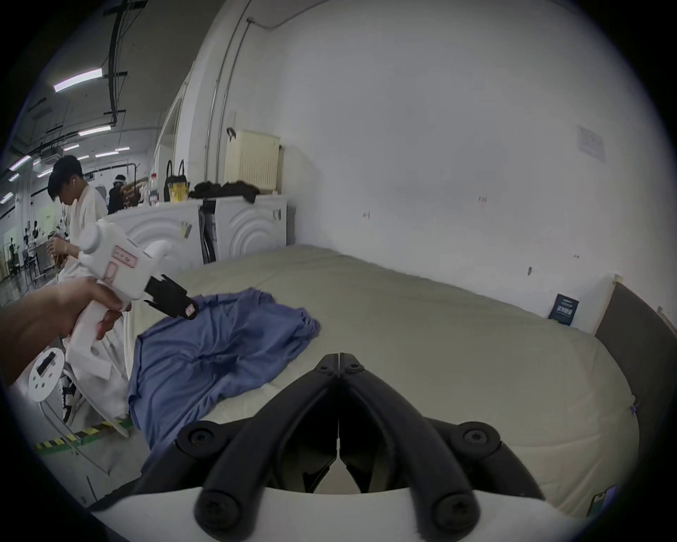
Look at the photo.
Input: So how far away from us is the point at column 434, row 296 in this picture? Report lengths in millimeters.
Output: 777
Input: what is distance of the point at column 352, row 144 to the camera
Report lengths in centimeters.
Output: 110.3
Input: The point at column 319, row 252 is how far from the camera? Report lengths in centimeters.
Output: 121.2
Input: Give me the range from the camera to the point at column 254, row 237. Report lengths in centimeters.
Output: 122.7
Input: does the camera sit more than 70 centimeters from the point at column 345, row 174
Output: Yep
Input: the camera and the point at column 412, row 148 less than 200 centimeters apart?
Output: Yep
